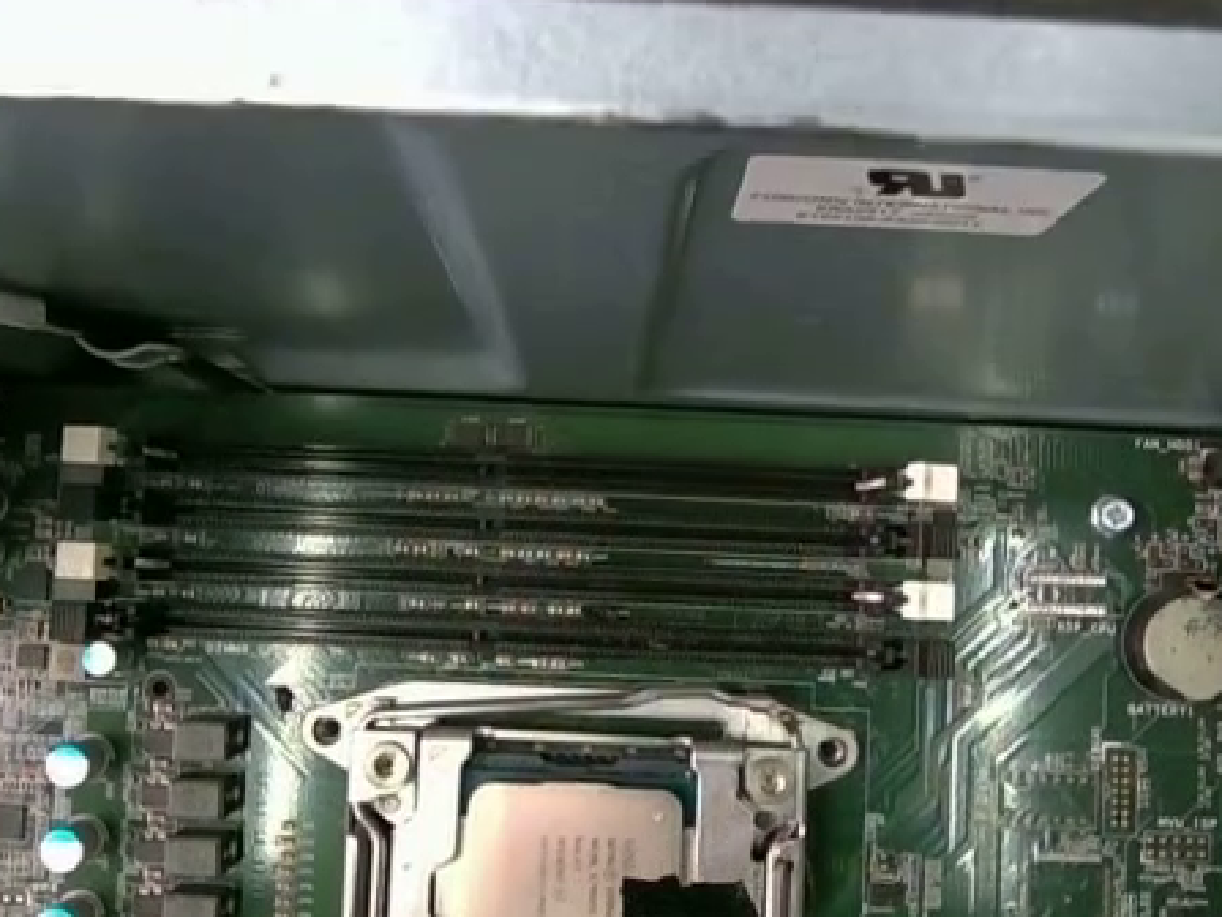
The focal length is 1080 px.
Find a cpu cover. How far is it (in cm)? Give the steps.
Location: (568, 724)
Opposite edges: (345, 858), (803, 866)
Size in pixels = √((803 − 345)² + (866 − 858)²) = 458 px
Actual size ≈ 8.3 cm
Distance = focal length × actual size / size in pixels = 1080 × 8.3 / 458 = 19.6 cm
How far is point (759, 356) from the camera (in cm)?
16.8
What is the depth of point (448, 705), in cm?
19.7
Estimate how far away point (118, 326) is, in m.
0.178
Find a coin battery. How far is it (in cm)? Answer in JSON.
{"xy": [1185, 642], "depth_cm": 19.8}
